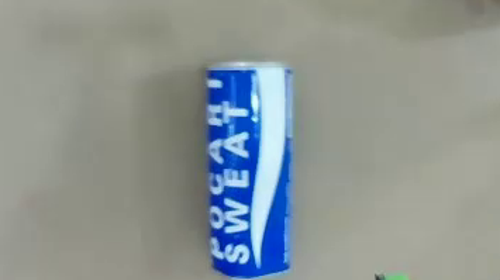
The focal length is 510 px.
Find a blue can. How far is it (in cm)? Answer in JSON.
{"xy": [248, 169], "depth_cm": 29.7}
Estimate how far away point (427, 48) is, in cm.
38.0
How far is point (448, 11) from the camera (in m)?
0.380
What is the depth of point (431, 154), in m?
0.398
